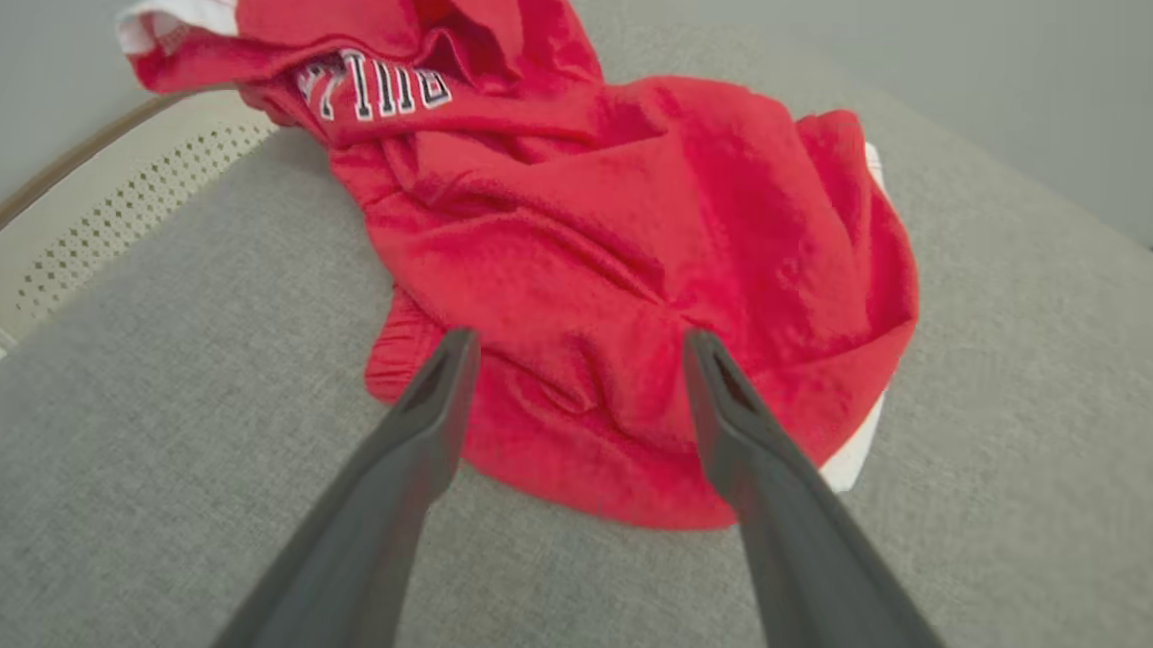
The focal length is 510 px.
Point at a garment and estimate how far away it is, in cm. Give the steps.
Position in the image: (575, 218)
Endpoints: (121, 25), (880, 398)
Apparent size = √((880 − 121)² + (398 − 25)²) = 846 px
Physical size ≈ 26.4 cm
Depth = focal length × physical size / apparent size = 510 × 26.4 / 846 = 15.9 cm
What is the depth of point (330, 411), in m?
0.158
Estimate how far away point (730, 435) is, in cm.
7.9
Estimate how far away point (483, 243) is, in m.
0.157
